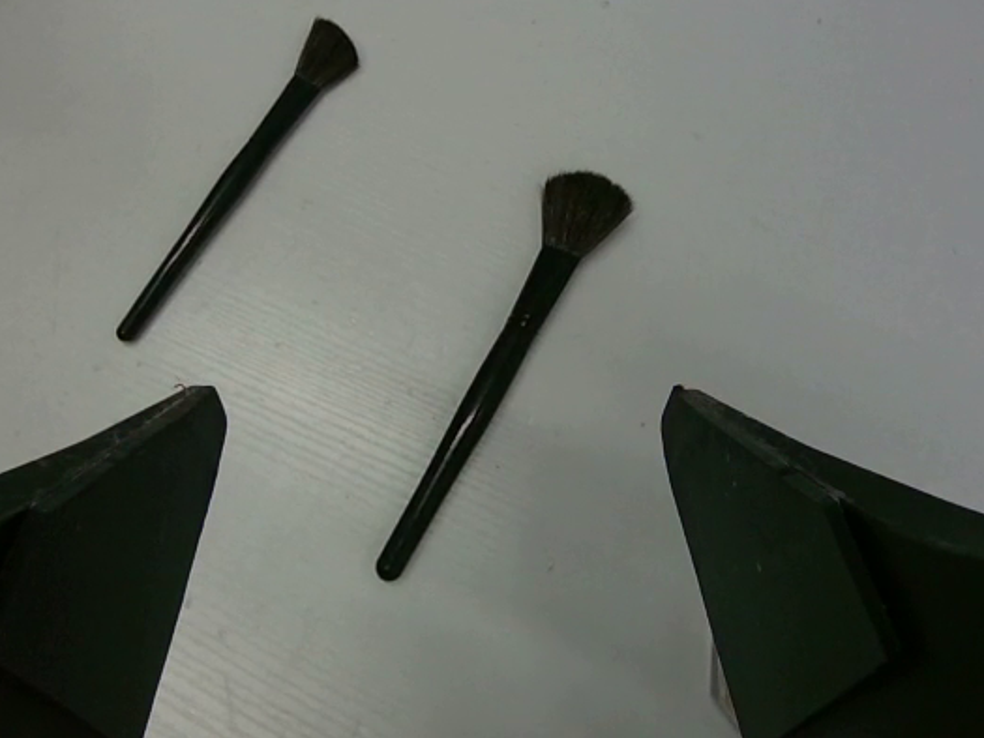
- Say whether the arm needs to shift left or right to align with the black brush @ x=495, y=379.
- Right, I think.
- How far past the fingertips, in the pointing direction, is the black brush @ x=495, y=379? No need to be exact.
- Around 9 centimeters forward.
